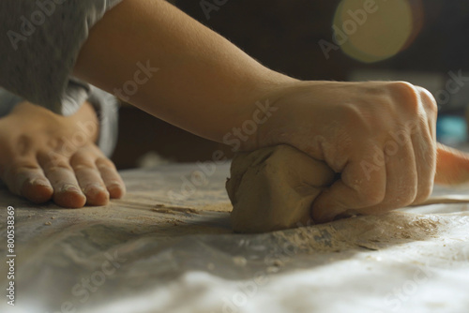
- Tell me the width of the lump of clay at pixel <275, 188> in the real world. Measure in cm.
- 6.0 cm or so.
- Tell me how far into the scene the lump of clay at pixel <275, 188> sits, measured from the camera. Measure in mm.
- That's 367 mm.
